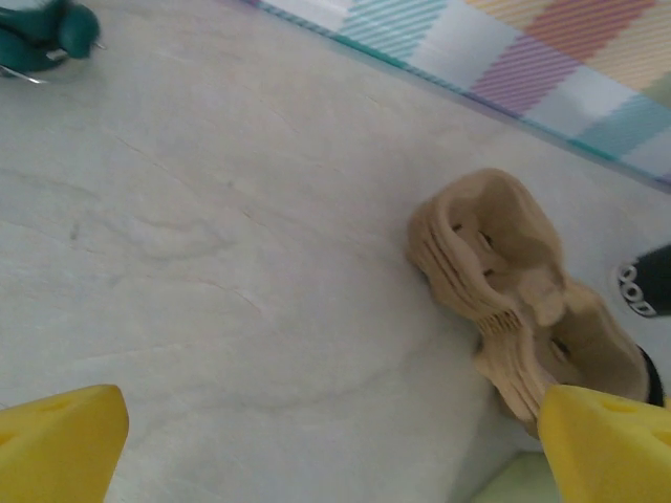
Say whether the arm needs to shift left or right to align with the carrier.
Right.
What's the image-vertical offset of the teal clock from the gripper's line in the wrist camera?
86 millimeters up.
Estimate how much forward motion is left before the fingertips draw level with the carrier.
190 millimeters.
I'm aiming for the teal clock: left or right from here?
Left.
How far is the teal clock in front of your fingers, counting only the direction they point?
241 millimeters.
